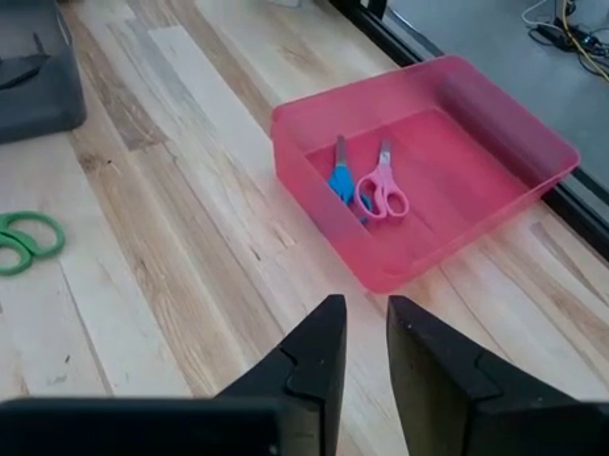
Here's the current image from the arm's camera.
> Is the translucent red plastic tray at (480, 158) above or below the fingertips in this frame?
above
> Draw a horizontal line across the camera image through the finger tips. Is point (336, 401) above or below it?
below
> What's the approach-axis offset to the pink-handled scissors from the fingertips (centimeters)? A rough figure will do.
approx. 32 centimetres
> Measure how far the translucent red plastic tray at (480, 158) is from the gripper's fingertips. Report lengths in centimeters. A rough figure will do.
approx. 43 centimetres
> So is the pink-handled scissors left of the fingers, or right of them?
right
